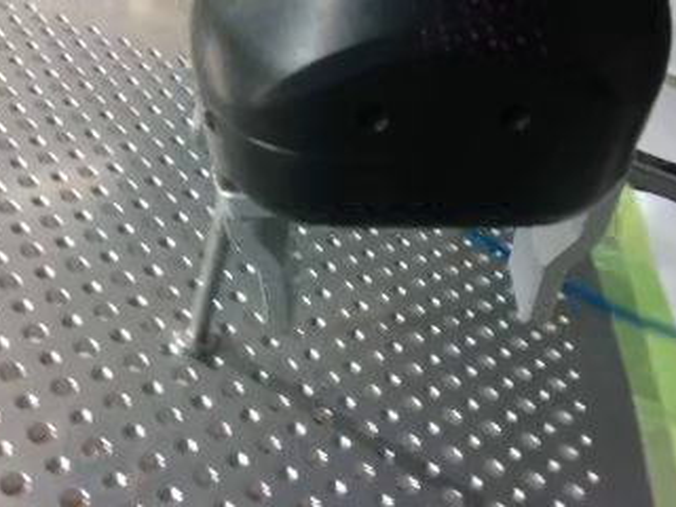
distance from camera to the upright post at (205, 286) in centimetres? A rough figure will do. Write numbers in words.
twenty-five centimetres
Between the perforated table at (30, 212) and the green tape at (672, 421), what's the distance in centimetres? A rough figure will do. Write numbers in words.
thirty-four centimetres
Which one is deeper in the image, point (218, 372) or the green tape at (672, 421)?
the green tape at (672, 421)
What depth does the camera see the perforated table at (30, 212) at in centimetres? A rough figure will do. Write numbers in words.
thirty centimetres
Which object, point (592, 309) or point (577, 440), has more distance to the camera?
point (592, 309)
Give me the depth of point (62, 239). Measure in centimetres. A rough figure will do. Write numbers in words.
thirty centimetres
How much distance separates the camera from point (486, 421) in centimetres? A rough figure will do. Write numbers in words.
thirty centimetres
